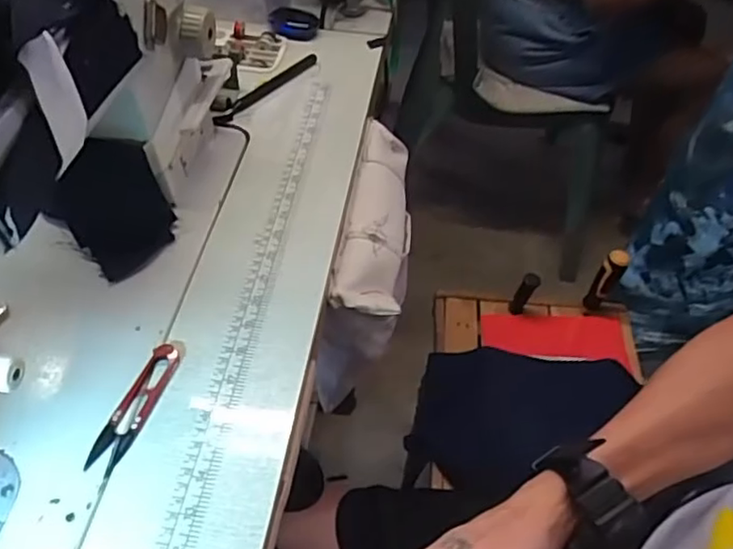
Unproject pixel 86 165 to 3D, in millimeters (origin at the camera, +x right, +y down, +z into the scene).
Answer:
(-230, -90, 527)

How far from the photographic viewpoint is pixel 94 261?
0.553 metres

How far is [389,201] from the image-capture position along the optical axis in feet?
2.167

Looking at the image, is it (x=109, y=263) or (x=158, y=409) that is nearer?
(x=158, y=409)

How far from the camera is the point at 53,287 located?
52.7 cm

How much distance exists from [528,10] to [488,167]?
0.672m

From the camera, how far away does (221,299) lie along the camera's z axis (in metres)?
0.533

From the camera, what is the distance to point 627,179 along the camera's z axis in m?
1.770

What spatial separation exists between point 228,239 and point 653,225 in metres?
0.818

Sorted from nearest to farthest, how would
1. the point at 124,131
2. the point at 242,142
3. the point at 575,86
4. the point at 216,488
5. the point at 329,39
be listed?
the point at 216,488
the point at 124,131
the point at 242,142
the point at 329,39
the point at 575,86

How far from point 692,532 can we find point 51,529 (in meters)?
0.424

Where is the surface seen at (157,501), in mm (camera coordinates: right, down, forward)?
(-139, 151, 425)

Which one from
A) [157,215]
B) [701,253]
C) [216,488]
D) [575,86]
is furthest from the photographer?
[575,86]

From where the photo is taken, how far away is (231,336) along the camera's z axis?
51.0 centimetres

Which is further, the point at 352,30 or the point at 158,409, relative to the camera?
the point at 352,30

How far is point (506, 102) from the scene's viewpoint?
1.249 meters

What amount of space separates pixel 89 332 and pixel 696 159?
3.023 ft

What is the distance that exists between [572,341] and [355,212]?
1.627ft

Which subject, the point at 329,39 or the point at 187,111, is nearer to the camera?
the point at 187,111

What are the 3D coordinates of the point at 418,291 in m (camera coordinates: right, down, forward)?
(0.122, 0.039, 1.504)

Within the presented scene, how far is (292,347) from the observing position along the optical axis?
507 millimetres

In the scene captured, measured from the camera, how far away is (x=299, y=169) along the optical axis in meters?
0.647

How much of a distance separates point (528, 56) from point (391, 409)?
2.446 feet
